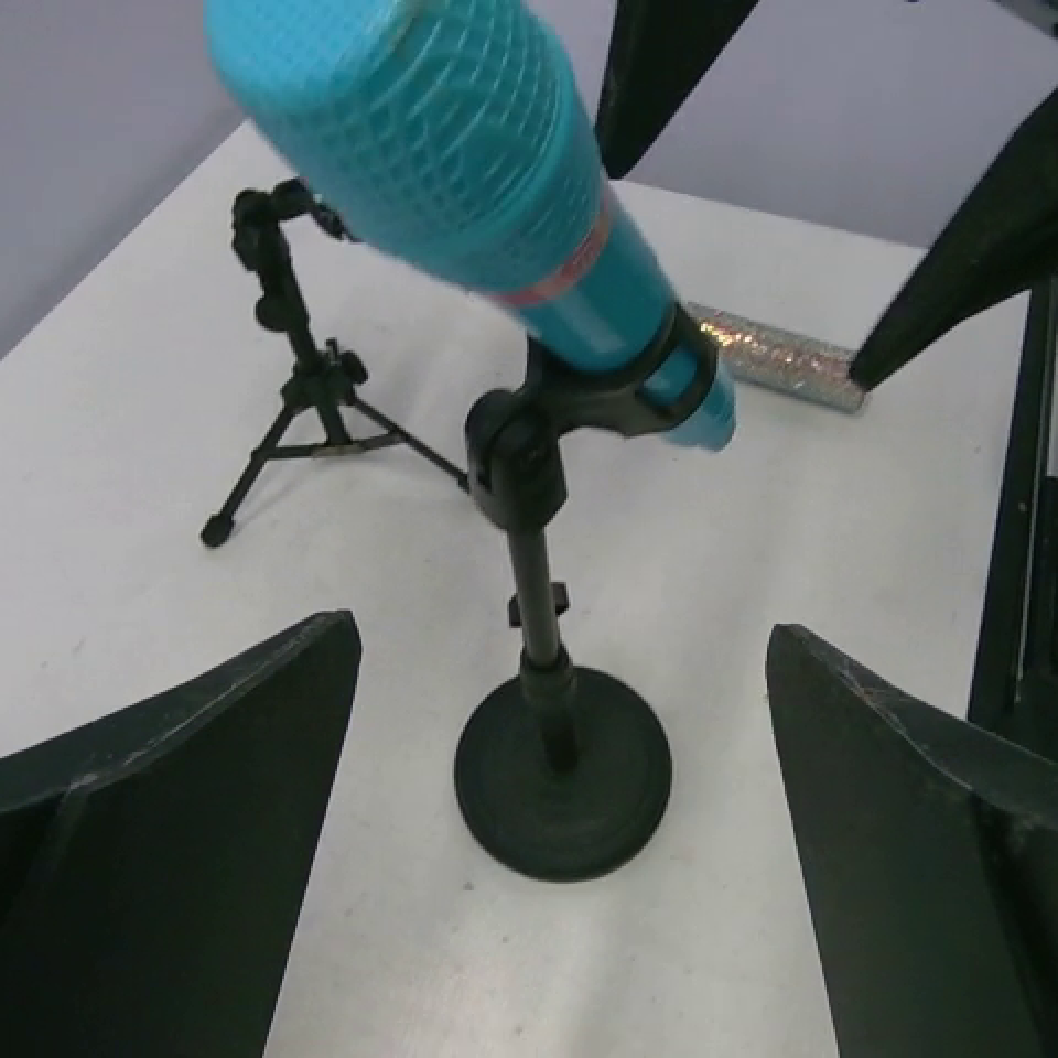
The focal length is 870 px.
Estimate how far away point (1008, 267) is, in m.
0.18
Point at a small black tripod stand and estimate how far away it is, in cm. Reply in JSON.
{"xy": [329, 373], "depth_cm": 50.9}
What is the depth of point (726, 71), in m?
0.68
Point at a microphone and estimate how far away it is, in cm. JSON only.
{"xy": [430, 120], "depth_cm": 11.7}
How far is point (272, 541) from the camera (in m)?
0.55
